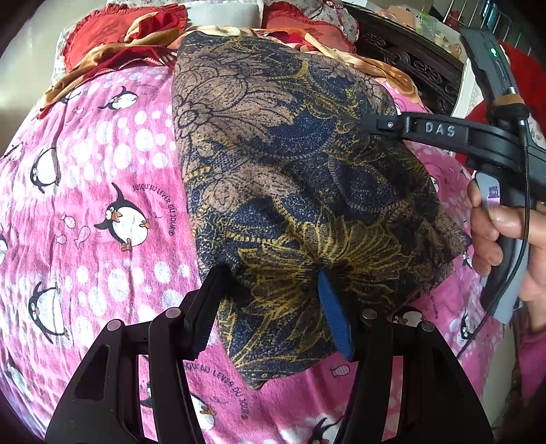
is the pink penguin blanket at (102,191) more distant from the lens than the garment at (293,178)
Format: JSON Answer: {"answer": true}
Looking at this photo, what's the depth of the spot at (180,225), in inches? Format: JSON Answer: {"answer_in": 6.5}
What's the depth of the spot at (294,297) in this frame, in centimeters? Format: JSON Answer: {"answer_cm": 11.2}
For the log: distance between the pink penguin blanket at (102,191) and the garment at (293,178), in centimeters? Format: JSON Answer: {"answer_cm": 17.7}
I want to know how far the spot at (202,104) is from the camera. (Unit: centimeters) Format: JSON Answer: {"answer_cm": 13.2}
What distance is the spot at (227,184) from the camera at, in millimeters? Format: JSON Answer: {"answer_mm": 119}
